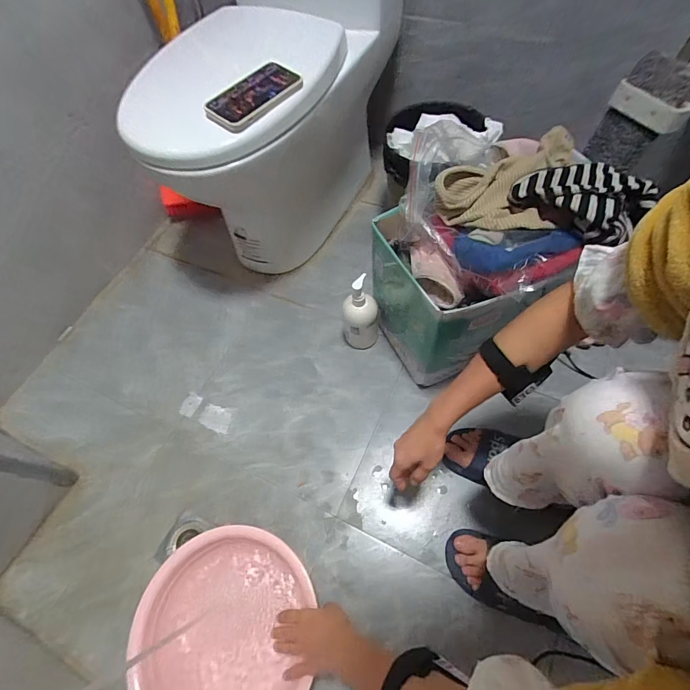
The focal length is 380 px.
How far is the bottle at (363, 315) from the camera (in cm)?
82.1
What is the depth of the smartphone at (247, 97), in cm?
62.9
